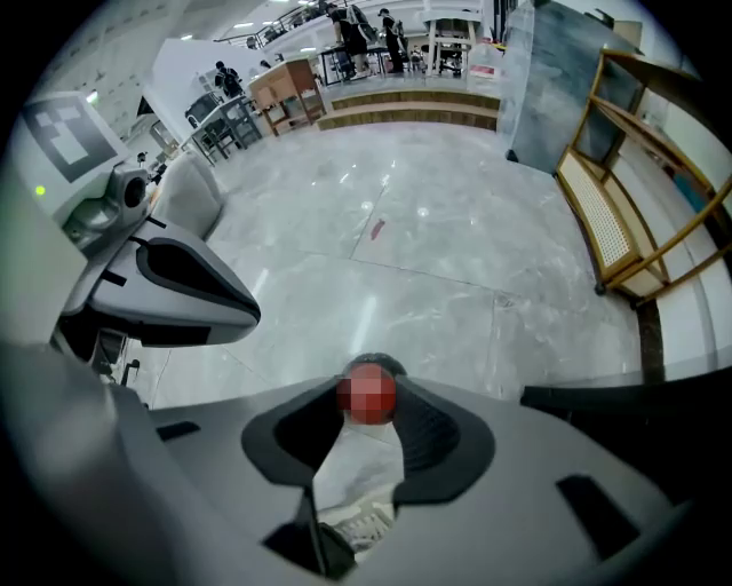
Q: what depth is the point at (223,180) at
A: 136.2 cm.
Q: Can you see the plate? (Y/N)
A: N.
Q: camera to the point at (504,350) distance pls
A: 32.1 cm.
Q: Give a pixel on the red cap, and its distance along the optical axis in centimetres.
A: (370,394), 9.6 cm
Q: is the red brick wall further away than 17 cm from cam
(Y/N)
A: I'd need a view that shows the red brick wall, and this one doesn't.
